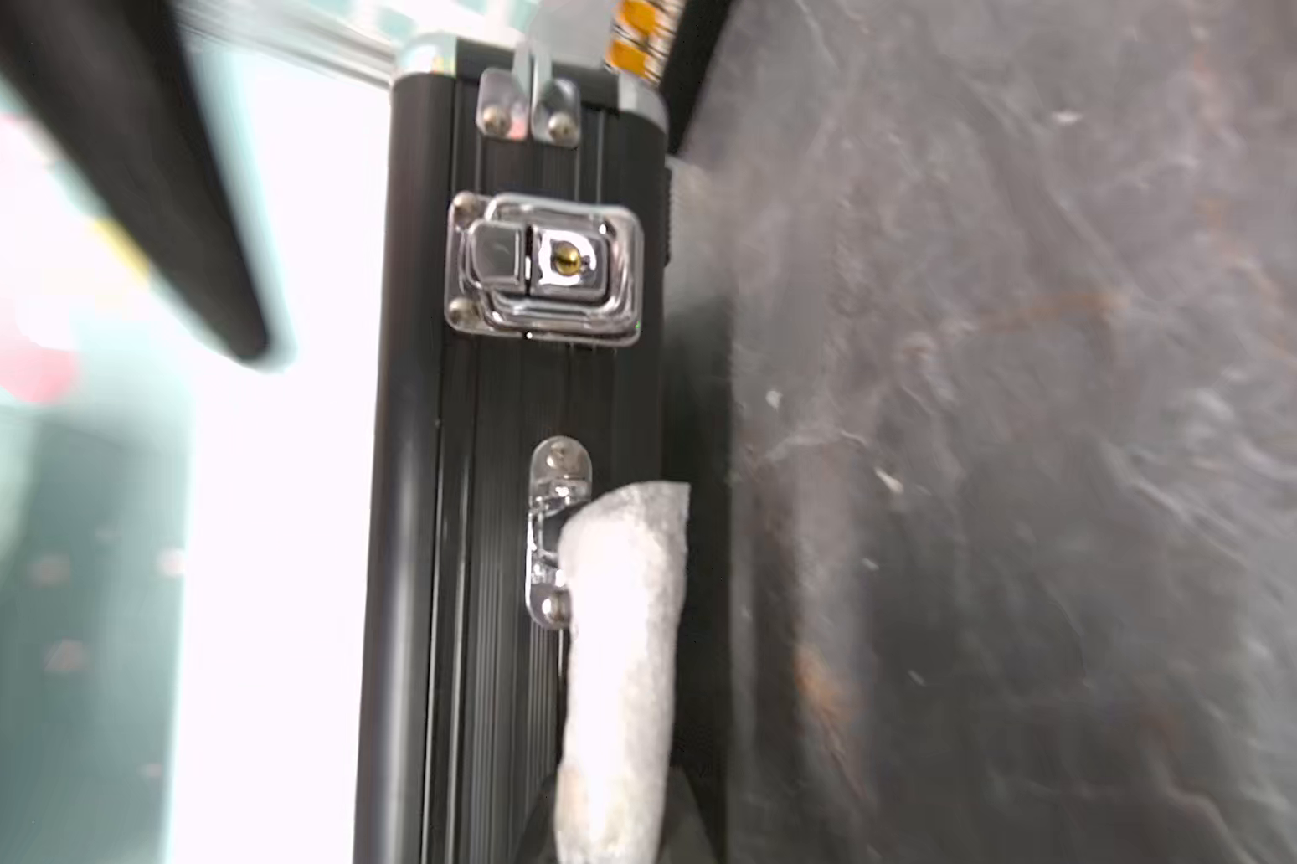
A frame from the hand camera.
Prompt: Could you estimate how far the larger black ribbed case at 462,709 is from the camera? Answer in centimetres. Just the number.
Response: 10.6

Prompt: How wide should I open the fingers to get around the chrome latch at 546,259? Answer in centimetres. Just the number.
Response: 2.7

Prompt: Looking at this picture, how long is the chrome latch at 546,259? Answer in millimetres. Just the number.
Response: 40

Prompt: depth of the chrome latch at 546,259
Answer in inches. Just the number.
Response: 4.4

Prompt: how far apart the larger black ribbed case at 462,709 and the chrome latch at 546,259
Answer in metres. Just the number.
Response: 0.083

